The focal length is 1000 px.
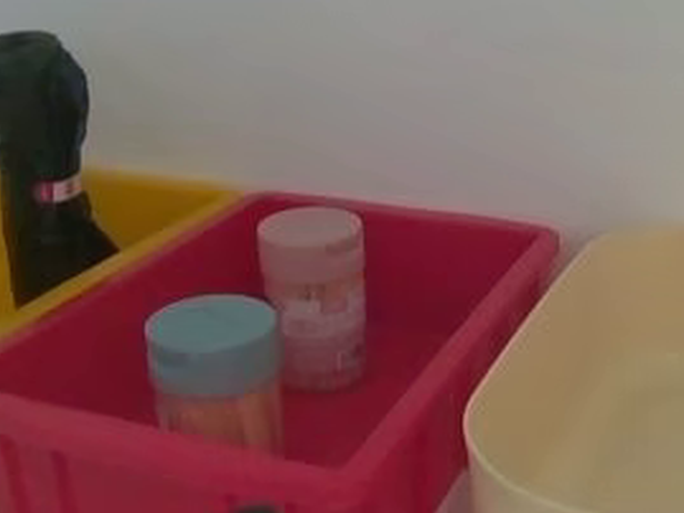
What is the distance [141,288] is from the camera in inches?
18.43

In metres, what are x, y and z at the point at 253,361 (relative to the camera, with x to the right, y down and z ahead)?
(-0.032, 0.039, 0.370)

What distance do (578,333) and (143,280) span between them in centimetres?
20.0

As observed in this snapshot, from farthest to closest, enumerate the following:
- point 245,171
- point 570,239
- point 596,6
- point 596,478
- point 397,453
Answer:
point 245,171 > point 570,239 > point 596,6 > point 596,478 > point 397,453

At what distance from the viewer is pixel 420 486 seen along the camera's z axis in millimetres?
371

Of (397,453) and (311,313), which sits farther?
(311,313)

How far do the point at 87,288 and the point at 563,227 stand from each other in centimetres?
23.2

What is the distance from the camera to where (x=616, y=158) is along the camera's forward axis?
0.48 metres

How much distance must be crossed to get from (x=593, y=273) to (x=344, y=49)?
6.89 inches

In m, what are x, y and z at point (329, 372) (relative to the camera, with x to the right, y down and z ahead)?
(-0.005, 0.056, 0.484)

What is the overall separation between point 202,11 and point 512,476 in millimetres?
308

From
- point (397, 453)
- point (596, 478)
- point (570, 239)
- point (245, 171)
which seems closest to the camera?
point (397, 453)

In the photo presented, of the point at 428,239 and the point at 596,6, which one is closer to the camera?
the point at 596,6

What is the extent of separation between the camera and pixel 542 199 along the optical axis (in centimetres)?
50.5

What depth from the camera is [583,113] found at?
0.48m

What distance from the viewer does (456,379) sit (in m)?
0.38

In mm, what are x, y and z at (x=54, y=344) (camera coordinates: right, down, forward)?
(-116, 36, 421)

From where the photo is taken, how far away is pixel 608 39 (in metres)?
0.46

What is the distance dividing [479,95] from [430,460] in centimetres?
20.6

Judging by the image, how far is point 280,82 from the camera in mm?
546

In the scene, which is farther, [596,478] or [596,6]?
[596,6]

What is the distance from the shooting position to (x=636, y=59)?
0.46m

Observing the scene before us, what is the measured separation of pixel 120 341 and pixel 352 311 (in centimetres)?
10.6
